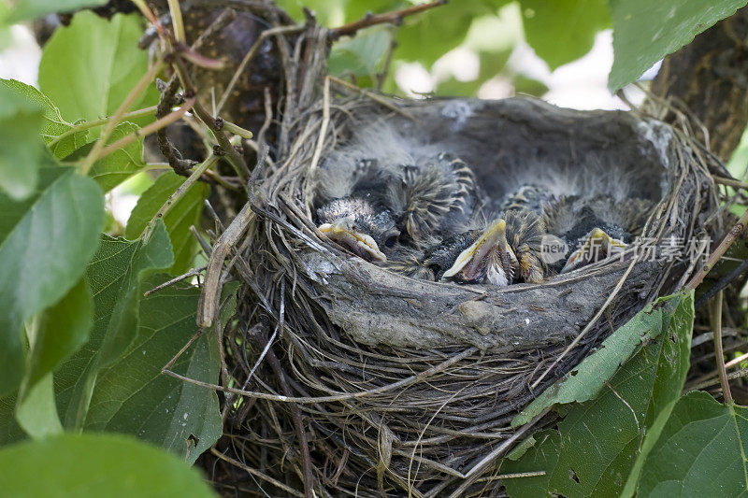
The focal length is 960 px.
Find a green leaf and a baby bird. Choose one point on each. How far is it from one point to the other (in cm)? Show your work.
Green leaf: pixel (109, 317), depth ≈ 22.9 cm
Baby bird: pixel (392, 196), depth ≈ 32.9 cm
Difference in the image plane ≈ 7.8 cm
Depth difference = 32.9 - 22.9 = 10.0 cm
Distance = √(difference in the image plane² + depth difference²) = √(7.8² + 10.0²) = 12.7 cm
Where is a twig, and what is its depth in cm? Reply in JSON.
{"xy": [336, 396], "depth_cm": 24.0}
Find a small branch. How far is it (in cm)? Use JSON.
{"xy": [588, 324], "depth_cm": 25.5}
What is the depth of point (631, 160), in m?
0.354
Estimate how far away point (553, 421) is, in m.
0.243
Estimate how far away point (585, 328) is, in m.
0.253
